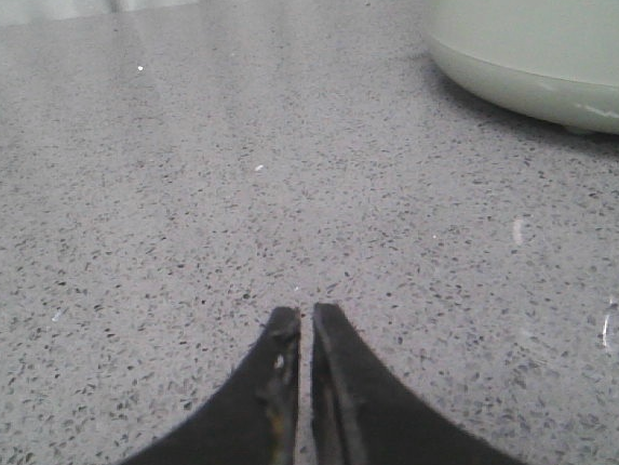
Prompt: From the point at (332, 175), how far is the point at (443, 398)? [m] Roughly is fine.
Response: 0.13 m

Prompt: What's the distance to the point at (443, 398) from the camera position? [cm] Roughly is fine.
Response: 16 cm

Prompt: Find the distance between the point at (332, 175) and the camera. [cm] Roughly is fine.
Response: 26 cm

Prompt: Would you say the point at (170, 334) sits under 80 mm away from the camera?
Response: no

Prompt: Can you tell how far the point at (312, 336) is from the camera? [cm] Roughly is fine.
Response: 10 cm

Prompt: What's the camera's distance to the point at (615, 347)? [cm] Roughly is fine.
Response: 17 cm

